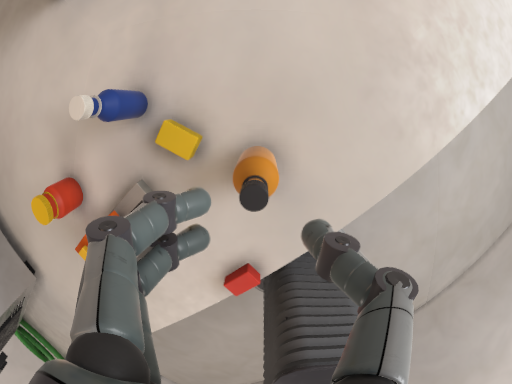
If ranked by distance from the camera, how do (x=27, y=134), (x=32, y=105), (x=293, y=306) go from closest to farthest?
(x=32, y=105), (x=27, y=134), (x=293, y=306)

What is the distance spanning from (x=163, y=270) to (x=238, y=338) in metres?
2.068

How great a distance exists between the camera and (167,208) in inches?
3.85

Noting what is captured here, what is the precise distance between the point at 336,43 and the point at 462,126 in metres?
0.292

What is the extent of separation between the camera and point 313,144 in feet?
1.103

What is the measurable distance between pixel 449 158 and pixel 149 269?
1717 mm

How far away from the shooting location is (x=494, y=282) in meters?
1.148

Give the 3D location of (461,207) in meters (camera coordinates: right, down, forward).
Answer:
(1.552, 0.117, 1.269)

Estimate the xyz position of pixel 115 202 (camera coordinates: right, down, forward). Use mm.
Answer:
(-263, 20, 380)

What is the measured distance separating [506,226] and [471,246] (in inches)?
23.96

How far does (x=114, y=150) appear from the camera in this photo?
1.135 feet

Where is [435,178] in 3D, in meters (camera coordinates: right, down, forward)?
(1.175, -0.088, 1.204)

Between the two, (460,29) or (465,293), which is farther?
(465,293)

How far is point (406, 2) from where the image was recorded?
23.9 centimetres

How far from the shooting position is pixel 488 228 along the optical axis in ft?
4.367

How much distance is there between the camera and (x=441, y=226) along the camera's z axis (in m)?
1.325

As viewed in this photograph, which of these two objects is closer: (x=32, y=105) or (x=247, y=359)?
(x=32, y=105)

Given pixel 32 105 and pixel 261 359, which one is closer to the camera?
pixel 32 105

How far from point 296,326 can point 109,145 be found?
633mm

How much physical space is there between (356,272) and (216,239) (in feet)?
1.103

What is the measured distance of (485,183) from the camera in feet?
3.914

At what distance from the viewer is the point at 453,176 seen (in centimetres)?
119.2

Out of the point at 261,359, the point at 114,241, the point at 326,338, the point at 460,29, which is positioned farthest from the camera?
the point at 261,359
